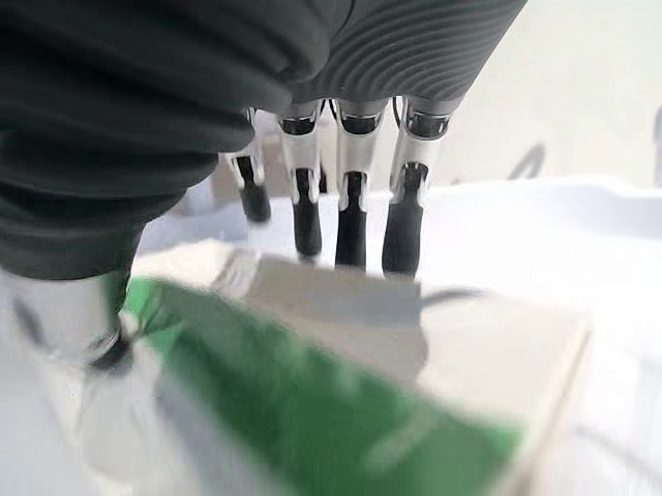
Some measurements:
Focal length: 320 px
**Question:** Give me the range from the camera to the surface at (25, 43). Give it in centimetres.
**Answer:** around 3.5 centimetres

